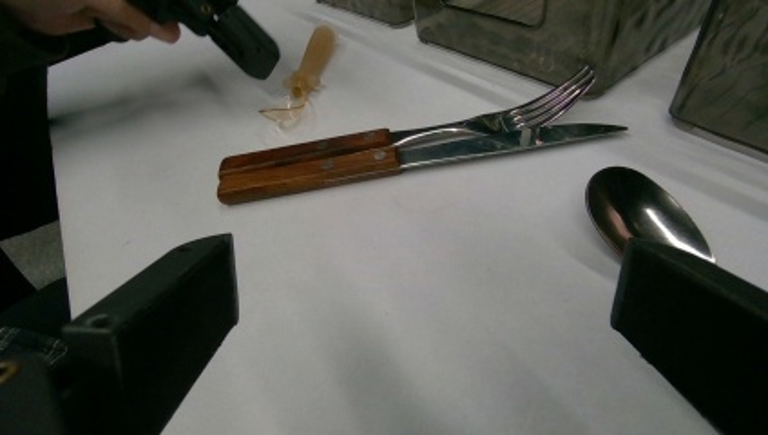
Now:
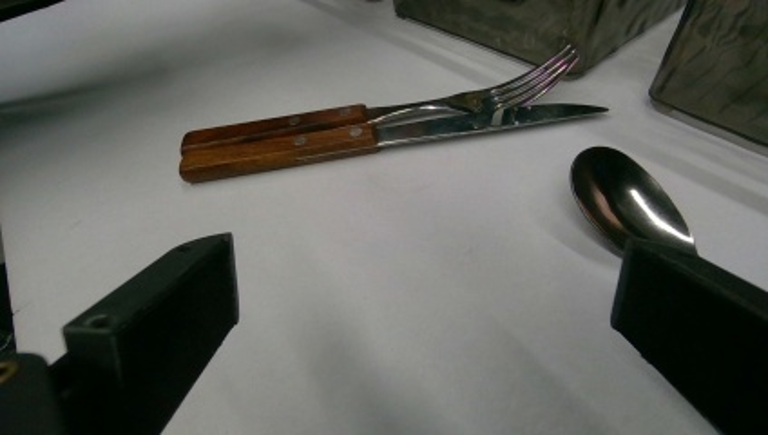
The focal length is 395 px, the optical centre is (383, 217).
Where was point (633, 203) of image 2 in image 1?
[649, 222]
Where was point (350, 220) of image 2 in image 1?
[374, 239]
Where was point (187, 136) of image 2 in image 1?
[224, 162]
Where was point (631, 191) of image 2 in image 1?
[647, 210]
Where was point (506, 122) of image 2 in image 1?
[525, 142]
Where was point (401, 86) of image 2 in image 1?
[423, 109]
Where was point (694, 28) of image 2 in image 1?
[712, 47]
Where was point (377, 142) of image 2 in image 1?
[401, 164]
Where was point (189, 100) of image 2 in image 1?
[226, 127]
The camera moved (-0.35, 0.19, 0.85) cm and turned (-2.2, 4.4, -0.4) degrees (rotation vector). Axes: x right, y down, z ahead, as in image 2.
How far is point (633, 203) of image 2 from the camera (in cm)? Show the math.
In image 1: (649, 222)
Lens distortion: small
Corrected for the turn = (649, 222) rotated by (2.2, -4.4, 0.4) degrees = (607, 209)
Shift in x = 607 - 633 = -26 px
Pixels from centre = 607 - 383 = 224 px
Depth = (focal length * move right - pixels from centre * move ahead) / shift = (395 * (-0.35) - 224 * 0.85) / (-26) = (-138.25 - 190.4) / (-26) = -328.65 / (-26) = 12.6 cm
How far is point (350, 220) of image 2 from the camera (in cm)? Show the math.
In image 1: (374, 239)
Lens distortion: small
Corrected for the turn = (374, 239) rotated by (2.2, -4.4, 0.4) degrees = (343, 224)
Shift in x = 343 - 350 = -7 px, too small to triangulate
Depth by eye: about 16.5 cm
